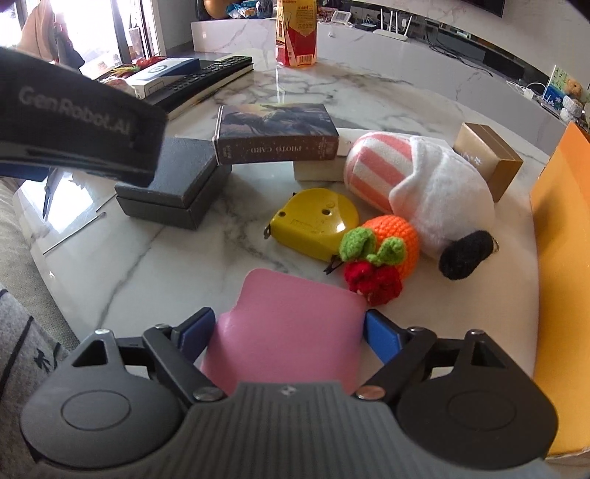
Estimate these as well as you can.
What is the distance between point (493,212) and point (221,115), measured point to point, in cm?
Roughly 20.8 cm

What is the distance between point (475,107) and point (120,311), measured point to point, in cm?
Roughly 172.8 cm

What is the distance between point (75,327) and point (339,216), measured point to point, in cm?
Roughly 20.5 cm

State how much farther from the camera point (504,231) is than point (120,311). Use cm.
Roughly 4.6 cm

how far away is point (221,115) from the camera in this shot
Use cm.
Roughly 19.1 cm

Estimate the distance between the camera and point (75,327). Use cm.
Roughly 14.7 cm

Could you estimate how far point (339,216) is from the camera, in cm?
Roughly 18.0 cm

What's the camera's distance to point (493,212), in cm?
Roughly 14.6 cm

